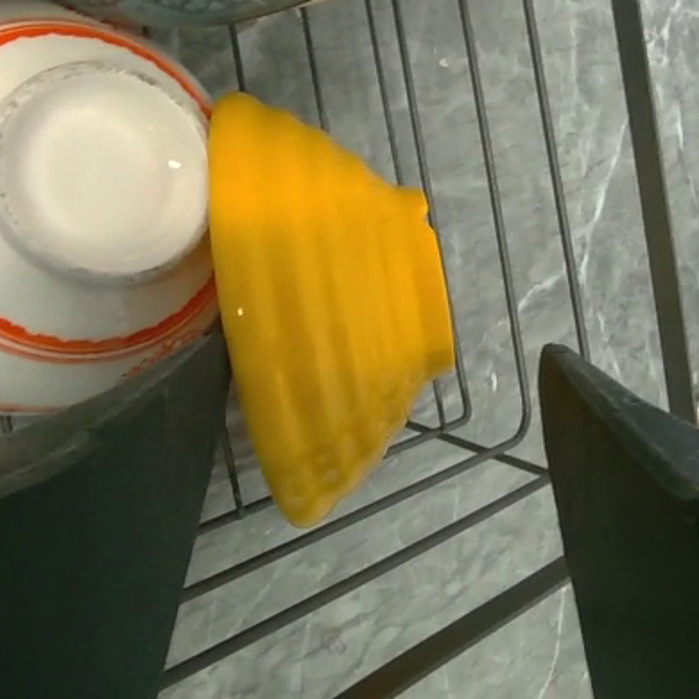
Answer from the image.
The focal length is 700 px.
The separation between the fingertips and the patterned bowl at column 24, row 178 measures 8 cm.
